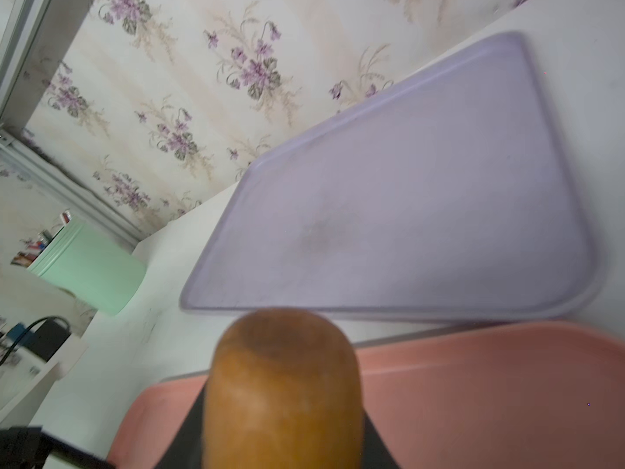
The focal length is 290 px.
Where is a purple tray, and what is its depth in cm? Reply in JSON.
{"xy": [413, 213], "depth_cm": 23.2}
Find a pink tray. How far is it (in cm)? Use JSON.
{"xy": [526, 395], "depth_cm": 12.9}
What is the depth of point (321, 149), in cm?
39.4
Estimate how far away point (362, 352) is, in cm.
18.1
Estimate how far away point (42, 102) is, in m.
0.588
